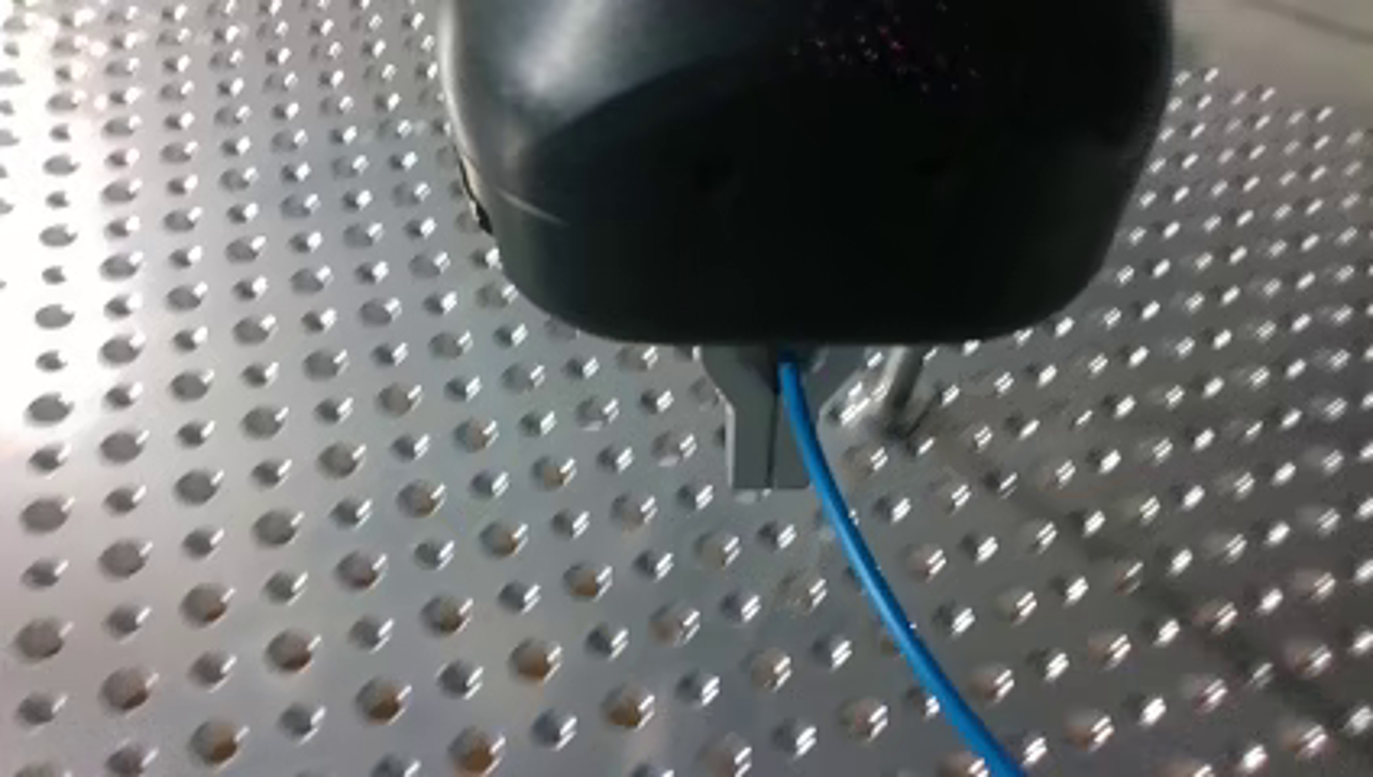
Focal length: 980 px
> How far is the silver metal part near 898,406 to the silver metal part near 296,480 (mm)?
About 136 mm, straight-line.
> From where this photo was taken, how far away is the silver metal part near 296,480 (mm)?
The silver metal part near 296,480 sits about 209 mm away.
